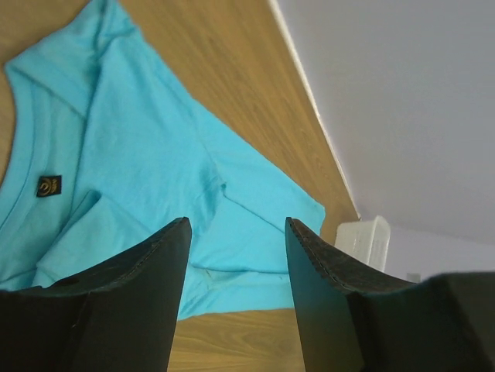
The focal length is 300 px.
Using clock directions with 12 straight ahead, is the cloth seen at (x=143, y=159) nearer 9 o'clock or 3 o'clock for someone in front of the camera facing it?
3 o'clock.

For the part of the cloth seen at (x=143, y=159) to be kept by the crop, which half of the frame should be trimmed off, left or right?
Right.

